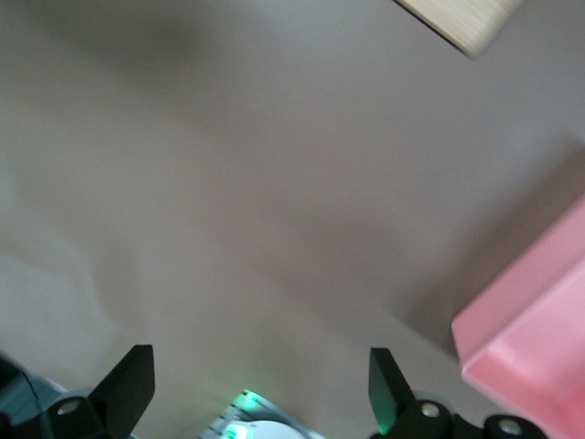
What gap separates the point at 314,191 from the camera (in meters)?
0.524

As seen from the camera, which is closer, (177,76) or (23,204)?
(177,76)

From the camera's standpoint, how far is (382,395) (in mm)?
127

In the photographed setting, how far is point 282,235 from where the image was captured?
551 mm

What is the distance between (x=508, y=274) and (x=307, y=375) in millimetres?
352

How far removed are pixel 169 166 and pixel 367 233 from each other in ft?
1.000

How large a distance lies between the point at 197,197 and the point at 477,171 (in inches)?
15.45

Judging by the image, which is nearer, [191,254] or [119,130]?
[119,130]

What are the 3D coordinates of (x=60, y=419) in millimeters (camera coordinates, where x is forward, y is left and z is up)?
(99, 63, -54)

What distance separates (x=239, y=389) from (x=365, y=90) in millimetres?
538

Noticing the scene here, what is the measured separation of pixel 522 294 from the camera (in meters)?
0.466

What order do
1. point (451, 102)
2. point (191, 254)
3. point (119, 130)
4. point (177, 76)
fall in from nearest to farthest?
point (451, 102) < point (177, 76) < point (119, 130) < point (191, 254)

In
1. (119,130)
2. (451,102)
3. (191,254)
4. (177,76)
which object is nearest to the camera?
(451,102)

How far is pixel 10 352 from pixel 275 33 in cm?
76.0

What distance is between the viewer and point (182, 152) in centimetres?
52.9

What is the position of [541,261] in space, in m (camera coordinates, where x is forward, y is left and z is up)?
(0.474, -0.321, -0.055)

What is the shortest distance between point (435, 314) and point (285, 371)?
0.872 feet

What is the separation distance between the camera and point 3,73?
20.75 inches

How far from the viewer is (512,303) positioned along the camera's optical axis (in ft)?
1.535

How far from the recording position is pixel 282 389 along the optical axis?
2.107ft

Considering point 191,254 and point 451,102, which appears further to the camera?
point 191,254

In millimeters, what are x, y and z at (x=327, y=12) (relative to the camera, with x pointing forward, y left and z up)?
(451, -43, 254)

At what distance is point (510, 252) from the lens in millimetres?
515
